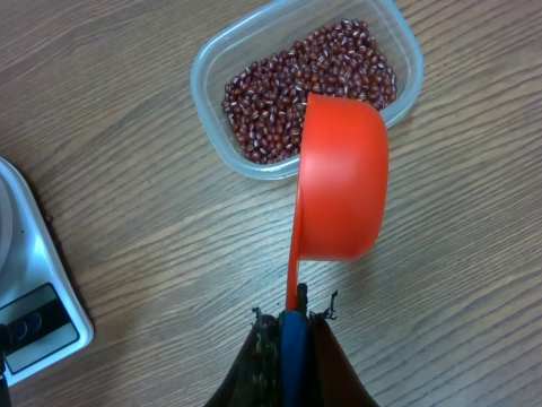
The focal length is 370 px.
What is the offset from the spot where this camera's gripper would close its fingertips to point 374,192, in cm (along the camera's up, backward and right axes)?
(3.8, -1.8, 2.4)

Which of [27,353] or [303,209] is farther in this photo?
[27,353]

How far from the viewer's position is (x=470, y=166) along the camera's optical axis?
301 mm

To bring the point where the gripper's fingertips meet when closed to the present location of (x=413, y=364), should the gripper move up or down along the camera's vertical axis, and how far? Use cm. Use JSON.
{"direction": "down", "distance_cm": 9.9}

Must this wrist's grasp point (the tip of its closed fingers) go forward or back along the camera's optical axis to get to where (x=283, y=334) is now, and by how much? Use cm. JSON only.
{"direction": "back", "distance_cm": 1.7}

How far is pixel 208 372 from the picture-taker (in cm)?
32.0

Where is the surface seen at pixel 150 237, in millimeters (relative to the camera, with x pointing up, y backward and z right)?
(-31, -339, -107)

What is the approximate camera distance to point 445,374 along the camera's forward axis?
28.9 cm

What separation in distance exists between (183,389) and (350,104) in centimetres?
29.6

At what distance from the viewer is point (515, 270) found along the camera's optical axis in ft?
0.94

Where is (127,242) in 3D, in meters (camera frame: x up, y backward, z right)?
(-0.035, -0.342, -0.129)

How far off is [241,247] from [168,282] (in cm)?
7.2

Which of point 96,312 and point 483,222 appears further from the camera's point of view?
point 96,312

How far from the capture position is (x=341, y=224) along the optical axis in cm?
11.2

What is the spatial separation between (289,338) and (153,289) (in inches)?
11.20

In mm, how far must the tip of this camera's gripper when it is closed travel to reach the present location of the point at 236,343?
242

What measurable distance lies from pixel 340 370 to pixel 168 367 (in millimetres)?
302

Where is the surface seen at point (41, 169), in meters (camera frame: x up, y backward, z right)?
(0.033, -0.363, -0.215)

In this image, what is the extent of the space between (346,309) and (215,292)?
0.11 meters

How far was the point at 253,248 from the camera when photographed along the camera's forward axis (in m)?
0.32

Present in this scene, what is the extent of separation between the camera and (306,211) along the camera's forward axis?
109 mm

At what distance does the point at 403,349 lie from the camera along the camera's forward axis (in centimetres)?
29.6

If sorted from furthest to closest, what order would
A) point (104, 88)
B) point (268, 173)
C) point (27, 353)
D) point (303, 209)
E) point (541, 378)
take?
point (104, 88) → point (27, 353) → point (541, 378) → point (268, 173) → point (303, 209)

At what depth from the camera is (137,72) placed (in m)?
0.36

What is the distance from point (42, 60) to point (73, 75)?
1.47 inches

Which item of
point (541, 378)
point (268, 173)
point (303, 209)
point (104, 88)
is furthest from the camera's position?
point (104, 88)

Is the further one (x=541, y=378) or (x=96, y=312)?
(x=96, y=312)
